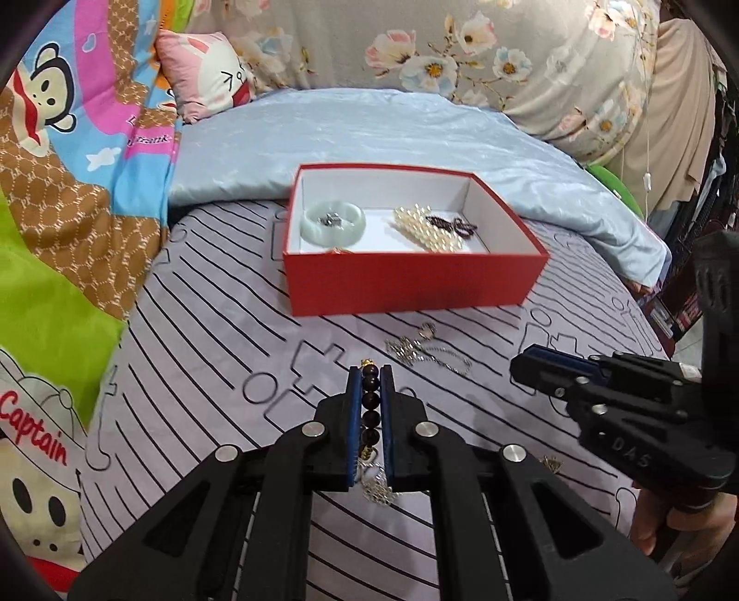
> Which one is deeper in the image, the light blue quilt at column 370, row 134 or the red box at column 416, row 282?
the light blue quilt
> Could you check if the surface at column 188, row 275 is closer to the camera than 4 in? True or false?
false
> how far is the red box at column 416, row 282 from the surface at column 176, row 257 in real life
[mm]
259 mm
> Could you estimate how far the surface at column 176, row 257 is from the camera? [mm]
264 mm
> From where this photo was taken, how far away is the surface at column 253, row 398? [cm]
17.6 cm
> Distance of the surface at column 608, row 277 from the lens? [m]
0.334 m
